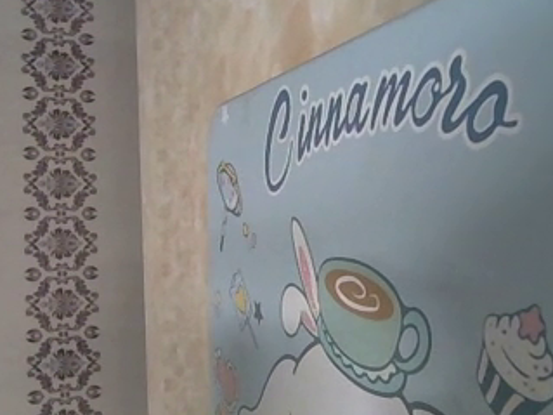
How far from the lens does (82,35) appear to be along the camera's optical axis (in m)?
0.695

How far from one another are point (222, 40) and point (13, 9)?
0.346m

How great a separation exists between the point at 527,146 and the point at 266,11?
29.5 cm

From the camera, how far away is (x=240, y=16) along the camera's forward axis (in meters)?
0.396

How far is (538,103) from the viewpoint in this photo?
82 millimetres

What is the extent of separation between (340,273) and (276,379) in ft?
0.136

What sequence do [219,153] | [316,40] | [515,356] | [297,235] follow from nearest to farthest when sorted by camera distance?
[515,356], [297,235], [219,153], [316,40]

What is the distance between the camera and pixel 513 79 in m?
0.086

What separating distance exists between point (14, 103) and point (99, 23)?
0.121 meters

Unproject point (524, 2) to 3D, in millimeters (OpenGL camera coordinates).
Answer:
(30, 25, -85)

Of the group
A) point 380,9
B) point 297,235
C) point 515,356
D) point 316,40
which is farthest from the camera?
point 316,40

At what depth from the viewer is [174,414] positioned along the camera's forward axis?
53.7cm

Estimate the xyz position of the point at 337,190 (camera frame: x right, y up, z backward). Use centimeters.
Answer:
(1.1, 0.3, -13.1)

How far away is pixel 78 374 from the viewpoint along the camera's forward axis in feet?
2.171

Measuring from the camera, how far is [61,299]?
66.3 cm

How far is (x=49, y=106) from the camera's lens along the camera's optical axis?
0.677 m

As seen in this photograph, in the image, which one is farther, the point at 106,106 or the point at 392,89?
the point at 106,106

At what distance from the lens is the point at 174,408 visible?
1.762 feet

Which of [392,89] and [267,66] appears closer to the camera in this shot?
[392,89]

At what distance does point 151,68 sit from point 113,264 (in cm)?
20.7

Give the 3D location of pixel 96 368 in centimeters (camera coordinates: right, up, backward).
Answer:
(-18.0, -16.1, -66.8)

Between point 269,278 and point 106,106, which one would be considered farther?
point 106,106

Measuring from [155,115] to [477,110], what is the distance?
1.685ft
